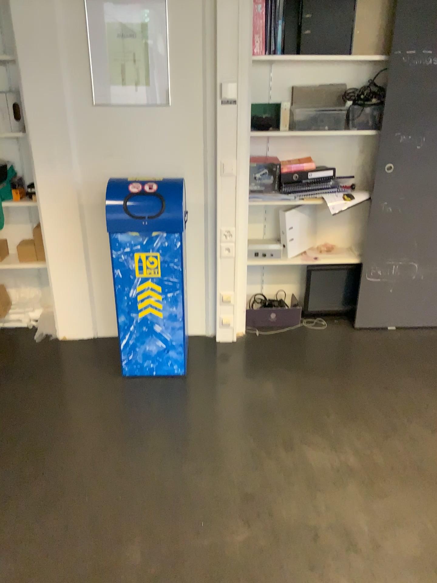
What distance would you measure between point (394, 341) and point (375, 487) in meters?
1.31

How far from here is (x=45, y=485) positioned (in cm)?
200

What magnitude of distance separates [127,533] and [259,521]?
19.4 inches

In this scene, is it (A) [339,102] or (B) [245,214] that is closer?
(A) [339,102]

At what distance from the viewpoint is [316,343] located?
3094mm

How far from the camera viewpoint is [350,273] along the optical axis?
10.7ft

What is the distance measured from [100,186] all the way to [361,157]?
5.40 feet

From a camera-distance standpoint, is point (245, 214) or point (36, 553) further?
point (245, 214)

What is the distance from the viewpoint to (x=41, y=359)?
9.53ft

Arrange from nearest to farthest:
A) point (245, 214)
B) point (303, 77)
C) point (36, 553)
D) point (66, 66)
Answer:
1. point (36, 553)
2. point (66, 66)
3. point (303, 77)
4. point (245, 214)

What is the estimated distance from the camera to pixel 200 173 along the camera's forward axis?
2781 mm

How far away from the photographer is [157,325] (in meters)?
2.59

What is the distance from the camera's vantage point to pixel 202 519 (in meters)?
1.84

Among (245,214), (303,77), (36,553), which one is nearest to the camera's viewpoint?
(36,553)

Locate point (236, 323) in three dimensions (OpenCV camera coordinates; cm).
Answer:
(12, 24, 308)

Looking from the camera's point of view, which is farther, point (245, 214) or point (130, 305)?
point (245, 214)

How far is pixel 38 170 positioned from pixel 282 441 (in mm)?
1947

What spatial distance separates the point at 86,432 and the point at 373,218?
2.04 metres

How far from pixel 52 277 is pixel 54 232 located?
29 cm

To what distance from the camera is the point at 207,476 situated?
2045mm

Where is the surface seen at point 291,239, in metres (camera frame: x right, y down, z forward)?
(0.48, -0.30, 3.15)

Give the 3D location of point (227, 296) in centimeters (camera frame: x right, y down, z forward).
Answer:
(6, 7, 299)

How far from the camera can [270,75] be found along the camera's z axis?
9.53 ft
